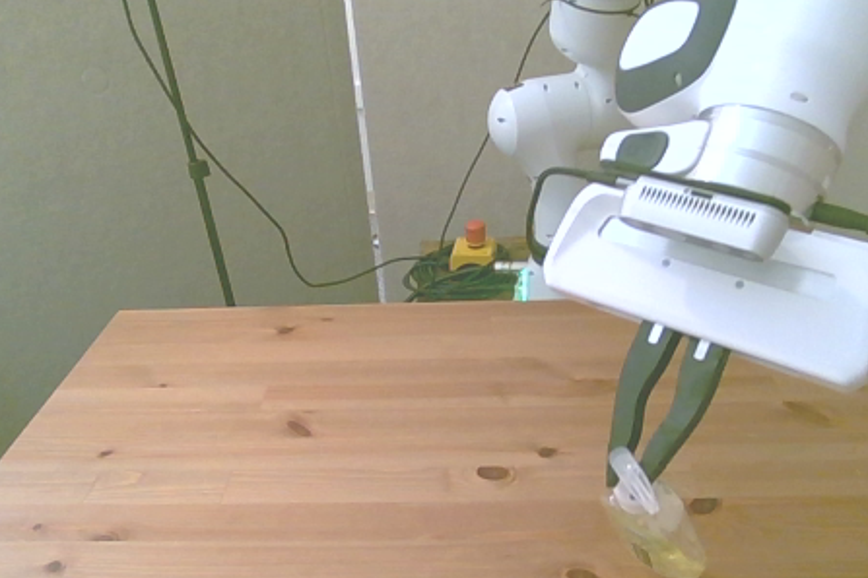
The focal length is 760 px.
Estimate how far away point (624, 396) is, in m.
0.457
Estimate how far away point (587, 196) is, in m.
0.478
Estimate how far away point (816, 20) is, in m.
0.406
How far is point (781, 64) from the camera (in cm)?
41.3
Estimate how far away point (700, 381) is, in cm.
43.5
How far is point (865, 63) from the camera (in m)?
0.411
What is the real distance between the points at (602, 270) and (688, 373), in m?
0.083
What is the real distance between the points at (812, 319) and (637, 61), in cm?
20.3
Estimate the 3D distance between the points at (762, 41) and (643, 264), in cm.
13.6
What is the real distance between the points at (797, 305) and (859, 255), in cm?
3.9
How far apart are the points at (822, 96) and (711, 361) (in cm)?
15.4
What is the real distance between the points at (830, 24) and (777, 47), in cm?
2.7
